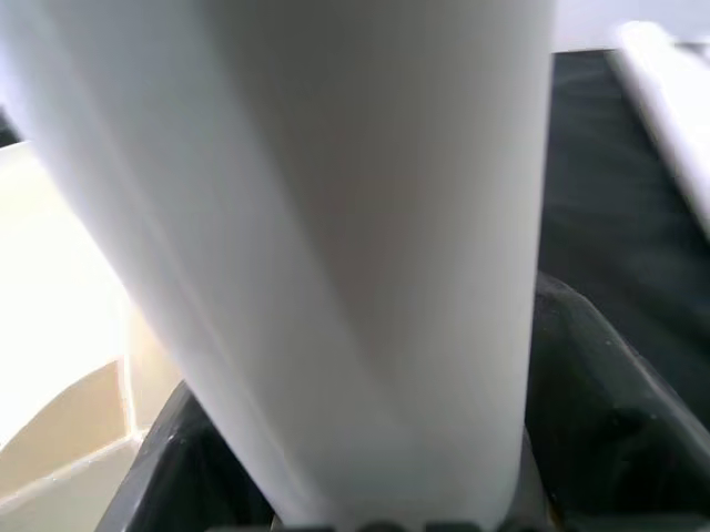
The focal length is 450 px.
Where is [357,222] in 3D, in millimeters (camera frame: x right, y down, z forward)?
(0, -4, 46)

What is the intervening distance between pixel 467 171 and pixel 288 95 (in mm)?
19

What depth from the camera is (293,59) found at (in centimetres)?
4.0

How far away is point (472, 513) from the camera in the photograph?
63 mm

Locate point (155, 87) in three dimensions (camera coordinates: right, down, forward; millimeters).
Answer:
(-19, -17, 44)

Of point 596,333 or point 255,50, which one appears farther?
point 596,333

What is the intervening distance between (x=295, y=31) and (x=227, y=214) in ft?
0.065

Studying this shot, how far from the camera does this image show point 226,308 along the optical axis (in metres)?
0.055

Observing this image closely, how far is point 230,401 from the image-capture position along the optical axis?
6.3 cm

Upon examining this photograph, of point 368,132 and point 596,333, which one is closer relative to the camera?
point 368,132

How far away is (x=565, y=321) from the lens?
0.065 meters

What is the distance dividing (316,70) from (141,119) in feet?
0.063

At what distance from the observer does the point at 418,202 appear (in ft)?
0.149

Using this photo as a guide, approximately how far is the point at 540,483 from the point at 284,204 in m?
0.058

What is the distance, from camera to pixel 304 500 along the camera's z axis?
0.063 metres

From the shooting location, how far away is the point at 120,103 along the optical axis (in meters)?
0.045

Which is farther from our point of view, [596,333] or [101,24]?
[596,333]

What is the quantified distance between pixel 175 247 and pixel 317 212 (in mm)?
19

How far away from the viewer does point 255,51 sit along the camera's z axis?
0.040 meters

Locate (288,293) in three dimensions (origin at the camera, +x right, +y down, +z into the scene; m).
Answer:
(-0.008, 0.004, 0.052)
